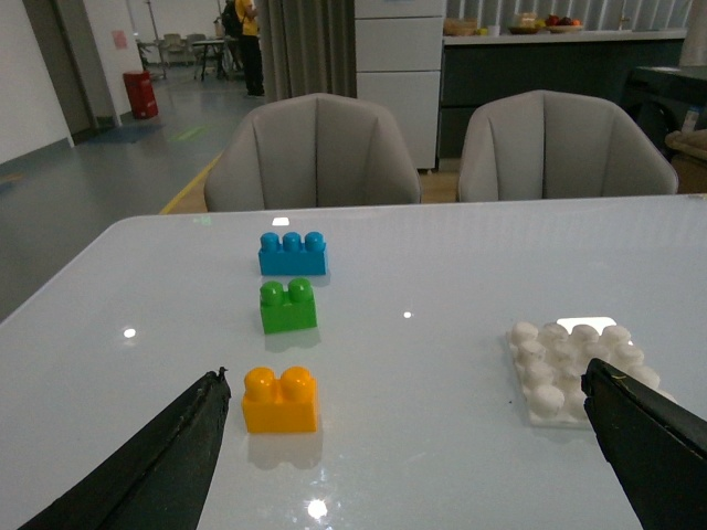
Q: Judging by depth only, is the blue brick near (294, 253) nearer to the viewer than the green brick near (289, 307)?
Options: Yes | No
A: No
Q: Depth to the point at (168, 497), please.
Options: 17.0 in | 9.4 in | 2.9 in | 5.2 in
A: 2.9 in
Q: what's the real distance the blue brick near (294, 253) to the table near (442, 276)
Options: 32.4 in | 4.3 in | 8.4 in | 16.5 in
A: 8.4 in
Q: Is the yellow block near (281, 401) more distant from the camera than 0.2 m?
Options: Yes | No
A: Yes
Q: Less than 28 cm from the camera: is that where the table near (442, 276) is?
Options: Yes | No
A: No
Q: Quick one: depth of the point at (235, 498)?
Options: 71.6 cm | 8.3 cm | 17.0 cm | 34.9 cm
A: 34.9 cm
